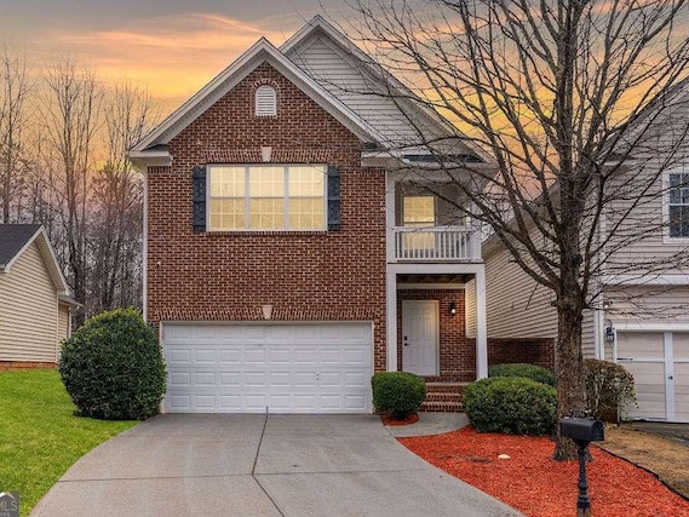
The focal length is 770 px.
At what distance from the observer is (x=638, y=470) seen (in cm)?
1085

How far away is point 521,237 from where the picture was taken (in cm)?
1072

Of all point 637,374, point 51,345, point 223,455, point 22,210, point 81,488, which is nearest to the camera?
point 81,488

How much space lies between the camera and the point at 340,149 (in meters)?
17.9

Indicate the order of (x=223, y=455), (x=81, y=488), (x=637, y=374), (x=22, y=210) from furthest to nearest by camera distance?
(x=22, y=210), (x=637, y=374), (x=223, y=455), (x=81, y=488)

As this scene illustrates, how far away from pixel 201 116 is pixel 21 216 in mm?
26483

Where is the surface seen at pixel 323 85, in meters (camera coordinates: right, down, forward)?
(-0.53, -4.46, 19.71)

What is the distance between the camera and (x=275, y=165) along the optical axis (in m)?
18.0

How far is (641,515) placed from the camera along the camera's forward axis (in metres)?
8.59

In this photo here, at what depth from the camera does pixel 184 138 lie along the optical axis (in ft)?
58.7

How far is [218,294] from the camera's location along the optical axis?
17.6 meters

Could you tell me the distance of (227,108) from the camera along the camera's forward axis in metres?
17.9

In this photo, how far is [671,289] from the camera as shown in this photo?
16.9 meters

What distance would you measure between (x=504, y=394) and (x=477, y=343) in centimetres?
418

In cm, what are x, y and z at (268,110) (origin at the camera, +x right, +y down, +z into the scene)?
(-179, -347, 1798)

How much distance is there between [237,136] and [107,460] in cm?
892

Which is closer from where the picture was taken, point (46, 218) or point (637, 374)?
point (637, 374)

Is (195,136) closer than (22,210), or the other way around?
(195,136)

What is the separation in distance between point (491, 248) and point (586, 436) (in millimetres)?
18698

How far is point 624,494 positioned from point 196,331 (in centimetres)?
1084

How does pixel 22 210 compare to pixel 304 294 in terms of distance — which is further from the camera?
pixel 22 210

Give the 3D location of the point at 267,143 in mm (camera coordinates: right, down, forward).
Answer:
(-1812, -2689, 17874)

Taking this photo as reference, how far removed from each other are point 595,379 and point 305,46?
1119cm
